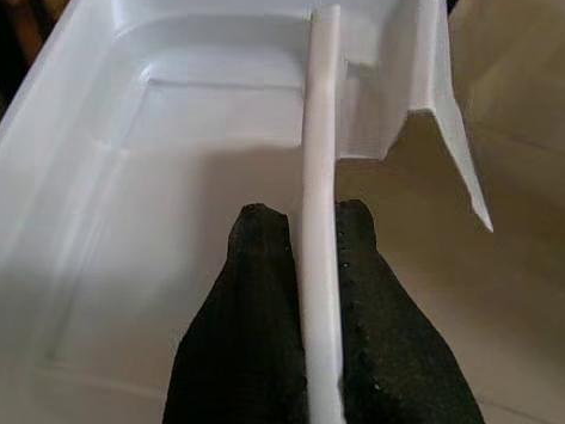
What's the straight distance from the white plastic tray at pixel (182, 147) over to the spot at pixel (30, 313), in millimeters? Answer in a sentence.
The spot at pixel (30, 313) lies at a distance from the white plastic tray at pixel (182, 147) of about 79 mm.
